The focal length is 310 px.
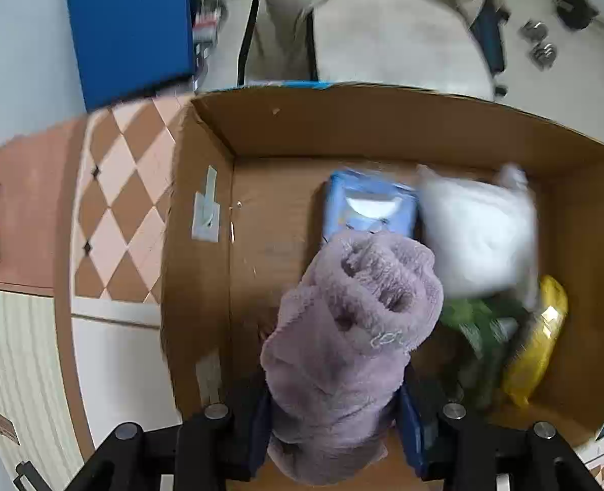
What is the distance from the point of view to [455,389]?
21.0 centimetres

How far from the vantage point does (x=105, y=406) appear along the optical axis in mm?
260

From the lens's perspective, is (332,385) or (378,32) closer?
(332,385)

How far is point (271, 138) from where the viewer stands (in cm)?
22.3

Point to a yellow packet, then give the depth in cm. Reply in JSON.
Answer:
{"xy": [538, 346], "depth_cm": 19.0}

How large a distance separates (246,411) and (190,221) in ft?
0.415

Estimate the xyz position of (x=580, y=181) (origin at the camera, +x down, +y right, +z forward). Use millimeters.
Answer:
(-66, 249, 193)

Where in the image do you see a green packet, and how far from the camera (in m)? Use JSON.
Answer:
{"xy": [476, 331], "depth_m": 0.194}

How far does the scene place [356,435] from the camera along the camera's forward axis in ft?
0.280

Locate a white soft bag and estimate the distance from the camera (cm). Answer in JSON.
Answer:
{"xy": [476, 235], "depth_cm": 19.7}

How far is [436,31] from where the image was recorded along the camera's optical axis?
1.840ft

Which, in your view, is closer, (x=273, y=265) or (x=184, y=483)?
(x=184, y=483)

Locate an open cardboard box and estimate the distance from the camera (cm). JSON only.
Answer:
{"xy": [380, 128], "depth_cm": 20.3}

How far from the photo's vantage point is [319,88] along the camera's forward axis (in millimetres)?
161

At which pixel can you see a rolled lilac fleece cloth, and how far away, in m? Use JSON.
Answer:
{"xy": [356, 322], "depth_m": 0.078}

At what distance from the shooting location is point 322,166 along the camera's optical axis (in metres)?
0.255

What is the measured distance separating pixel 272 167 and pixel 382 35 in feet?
1.793

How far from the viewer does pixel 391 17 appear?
566mm

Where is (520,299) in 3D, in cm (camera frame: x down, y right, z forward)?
(4.0, 17.2, 20.0)

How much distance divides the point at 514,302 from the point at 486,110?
148 mm

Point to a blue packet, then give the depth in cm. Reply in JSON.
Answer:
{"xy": [371, 202], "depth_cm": 22.2}

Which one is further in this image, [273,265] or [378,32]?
[378,32]

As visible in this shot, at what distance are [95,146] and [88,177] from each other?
0.036 m
